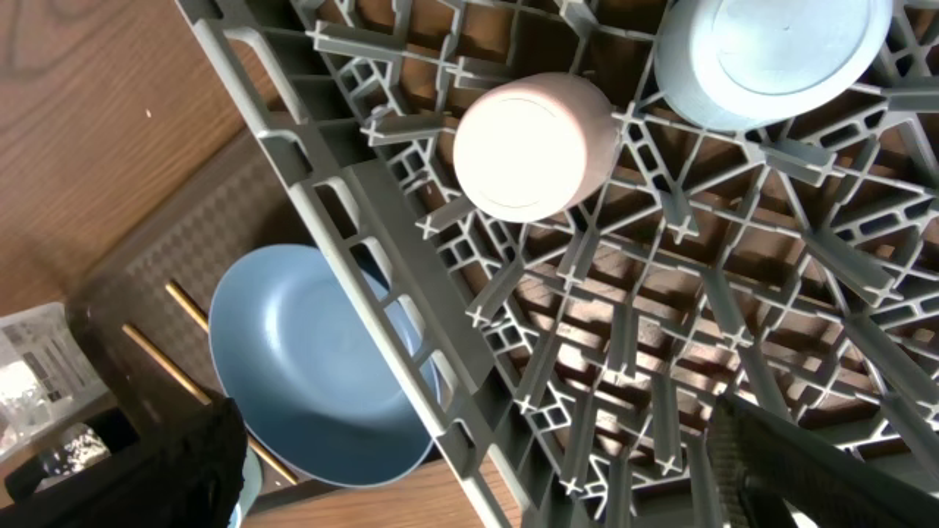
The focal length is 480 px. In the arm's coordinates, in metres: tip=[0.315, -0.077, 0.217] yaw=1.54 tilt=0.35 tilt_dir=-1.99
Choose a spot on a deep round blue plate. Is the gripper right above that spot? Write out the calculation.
Deep round blue plate: pixel (301, 367)
Where the gripper would land: (582, 222)
Offset right in the image ≈ -0.232 m
Offset up in the image ≈ -0.150 m
Image right, in the arm's axes = (cos(yaw), sin(yaw)) = (cos(1.54), sin(1.54)) = (0.031, 1.000)
Image up, in the arm's axes = (-sin(yaw), cos(yaw)) = (-1.000, 0.031)
Move = offset right * image right + offset up * image up = -0.232 * (0.031, 1.000) + (-0.150) * (-1.000, 0.031) = (0.143, -0.237) m
Target = tip + move = (0.315, -0.077) + (0.143, -0.237) = (0.458, -0.314) m
Length of the move = sqrt(0.143^2 + (-0.237)^2) = 0.277 m
Lined up (within 0.02 m)? 0.277 >= 0.02, so no
